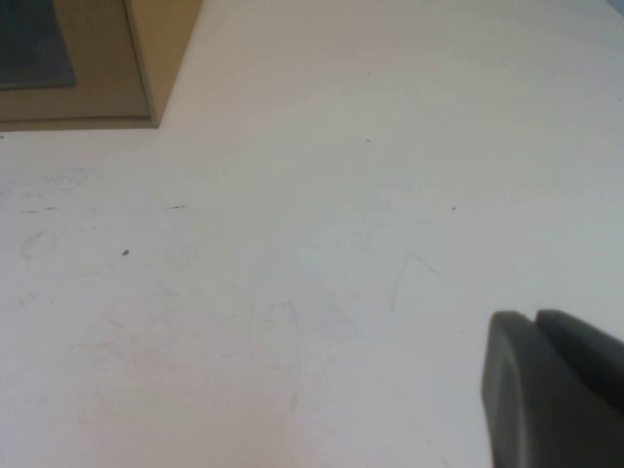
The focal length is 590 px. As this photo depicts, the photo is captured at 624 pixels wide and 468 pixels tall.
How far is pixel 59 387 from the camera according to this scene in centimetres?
27.1

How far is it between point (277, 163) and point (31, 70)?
0.181 m

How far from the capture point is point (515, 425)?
97 mm

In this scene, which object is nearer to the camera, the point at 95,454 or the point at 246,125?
the point at 95,454

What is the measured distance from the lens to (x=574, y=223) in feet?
1.123

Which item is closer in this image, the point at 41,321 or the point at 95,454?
the point at 95,454

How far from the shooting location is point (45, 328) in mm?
298

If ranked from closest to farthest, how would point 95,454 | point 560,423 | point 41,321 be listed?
point 560,423, point 95,454, point 41,321

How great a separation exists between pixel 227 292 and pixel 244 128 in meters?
0.164

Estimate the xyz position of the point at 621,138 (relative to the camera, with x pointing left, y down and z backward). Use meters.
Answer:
(-0.216, -0.069, -0.405)

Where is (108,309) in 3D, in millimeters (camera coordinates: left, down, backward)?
(101, 36, -306)

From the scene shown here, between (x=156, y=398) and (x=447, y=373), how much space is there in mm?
132

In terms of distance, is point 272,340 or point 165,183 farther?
point 165,183

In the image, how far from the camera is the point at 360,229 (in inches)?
13.58

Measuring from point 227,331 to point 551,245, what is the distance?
18.4 centimetres

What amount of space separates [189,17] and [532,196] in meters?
0.351

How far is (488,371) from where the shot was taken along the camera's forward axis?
0.118m

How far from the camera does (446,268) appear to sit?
0.319 metres

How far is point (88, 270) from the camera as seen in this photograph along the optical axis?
32.8 centimetres

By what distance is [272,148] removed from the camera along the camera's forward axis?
412 millimetres

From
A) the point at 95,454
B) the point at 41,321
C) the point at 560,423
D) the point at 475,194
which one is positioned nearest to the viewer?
the point at 560,423

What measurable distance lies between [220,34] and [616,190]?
0.370 meters

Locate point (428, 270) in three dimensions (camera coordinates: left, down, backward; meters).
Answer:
(-0.067, 0.016, -0.319)
